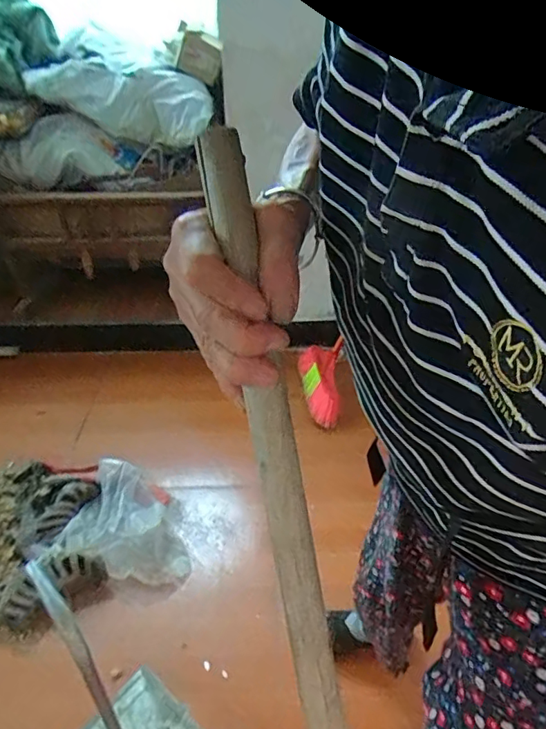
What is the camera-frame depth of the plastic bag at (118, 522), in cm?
123.9
